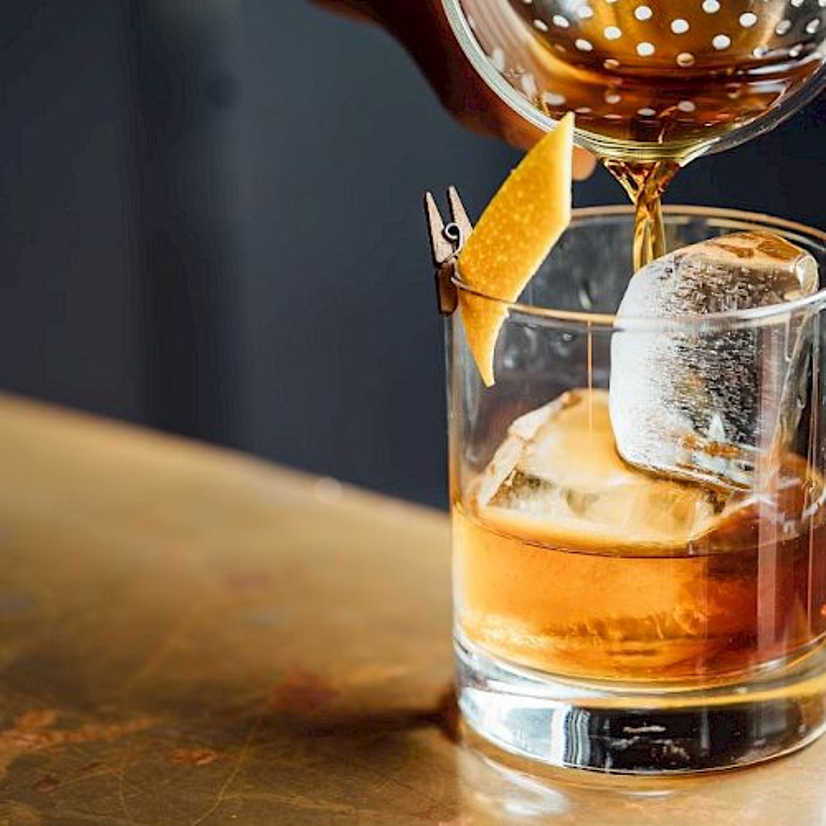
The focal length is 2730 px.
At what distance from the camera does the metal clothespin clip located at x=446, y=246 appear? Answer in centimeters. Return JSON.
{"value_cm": 58.5}

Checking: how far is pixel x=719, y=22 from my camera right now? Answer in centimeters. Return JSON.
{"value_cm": 53.8}

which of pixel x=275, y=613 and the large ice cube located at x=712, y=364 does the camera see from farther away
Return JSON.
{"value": "pixel x=275, y=613"}

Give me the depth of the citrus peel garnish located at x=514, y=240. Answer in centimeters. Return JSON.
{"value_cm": 56.3}

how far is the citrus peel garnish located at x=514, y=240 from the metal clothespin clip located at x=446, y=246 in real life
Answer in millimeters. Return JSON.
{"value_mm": 26}

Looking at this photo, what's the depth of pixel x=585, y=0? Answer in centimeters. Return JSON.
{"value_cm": 54.6}

